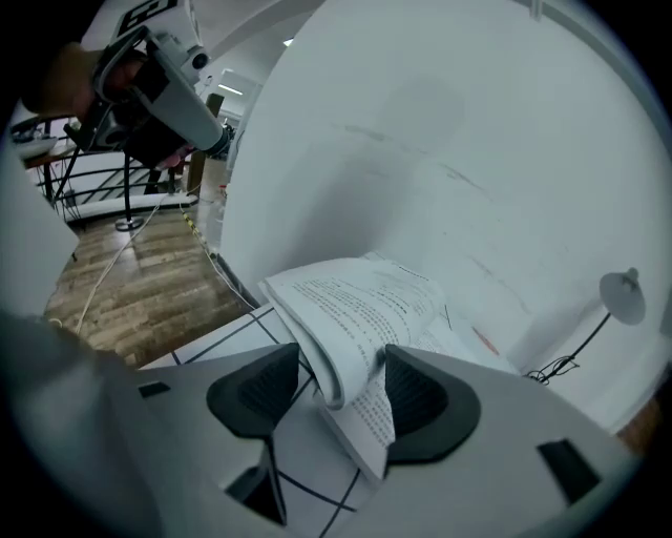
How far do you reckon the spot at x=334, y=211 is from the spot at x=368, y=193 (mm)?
approx. 123 millimeters
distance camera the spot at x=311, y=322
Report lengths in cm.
approx. 13 centimeters
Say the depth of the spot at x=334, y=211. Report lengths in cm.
approx. 50 centimeters
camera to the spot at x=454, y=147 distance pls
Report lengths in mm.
approx. 294 millimeters
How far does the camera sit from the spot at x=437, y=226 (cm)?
approx. 37 centimeters
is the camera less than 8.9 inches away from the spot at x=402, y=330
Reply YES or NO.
YES
